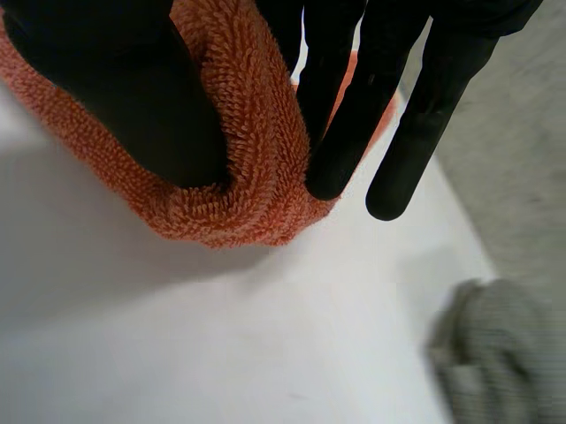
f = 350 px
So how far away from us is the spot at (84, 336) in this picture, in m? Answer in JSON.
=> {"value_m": 0.121}
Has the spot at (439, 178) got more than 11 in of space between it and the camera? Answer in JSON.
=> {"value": true}
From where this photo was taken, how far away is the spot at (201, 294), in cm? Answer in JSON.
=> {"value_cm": 15.8}
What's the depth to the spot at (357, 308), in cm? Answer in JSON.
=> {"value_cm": 24.1}
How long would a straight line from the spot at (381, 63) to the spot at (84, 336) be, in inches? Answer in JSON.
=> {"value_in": 5.6}
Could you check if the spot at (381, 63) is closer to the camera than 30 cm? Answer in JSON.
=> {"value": true}
